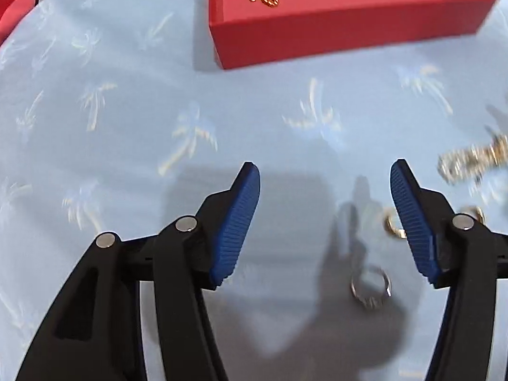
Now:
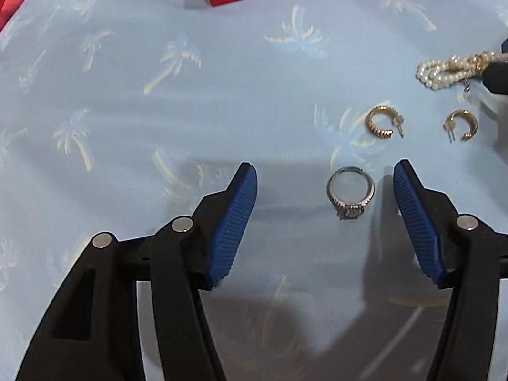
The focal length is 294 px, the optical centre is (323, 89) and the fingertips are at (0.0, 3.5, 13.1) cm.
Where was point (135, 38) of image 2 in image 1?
[142, 100]
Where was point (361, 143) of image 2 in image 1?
[380, 242]
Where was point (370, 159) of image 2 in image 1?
[388, 257]
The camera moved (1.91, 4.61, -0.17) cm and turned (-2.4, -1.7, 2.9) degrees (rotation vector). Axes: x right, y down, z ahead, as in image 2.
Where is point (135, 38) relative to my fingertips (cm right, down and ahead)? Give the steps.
Same point in image 1: (142, 100)
Lens distortion: too large to triangulate
Estimated depth ≈ 19.3 cm
Right of the camera ≈ -14.7 cm
Down from the camera ≈ -3.9 cm
From the fingertips = (right, down, depth) - fingertips = (-14.7, -3.9, 19.3) - (0.0, 3.5, 13.1) = (-14.7, -7.4, 6.2) cm
If I closed now, would that point be between the fingertips? no
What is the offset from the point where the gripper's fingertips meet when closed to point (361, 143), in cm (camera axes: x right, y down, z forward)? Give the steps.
Same point in image 1: (380, 242)
Lens distortion: too large to triangulate
Estimated depth ≈ 14.0 cm
Right of the camera = (x - centre x) · depth / focal length = (361 - 323) · 14.0 / 294 = 1.8 cm
Down from the camera = (y - centre y) · depth / focal length = (143 - 89) · 14.0 / 294 = 2.6 cm
From the fingertips = (right, down, depth) - fingertips = (1.8, 2.6, 14.0) - (0.0, 3.5, 13.1) = (1.8, -0.9, 0.9) cm
If I closed now, would that point be between the fingertips? maybe
